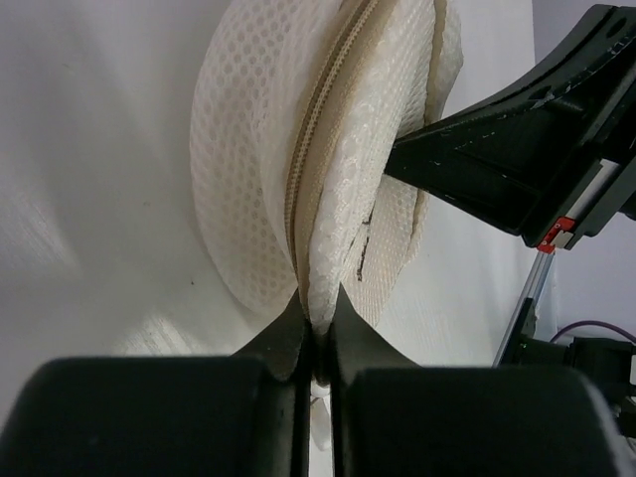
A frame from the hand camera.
[request] i need the depth for the bag located at (253, 149)
[reply] 140 millimetres.
[request] How far off is the surface at (307, 141) from whoever took this picture?
[reply] 101 millimetres.
[request] Where along the depth axis is the surface at (331, 321), counting from the camera?
[reply] 103 millimetres.
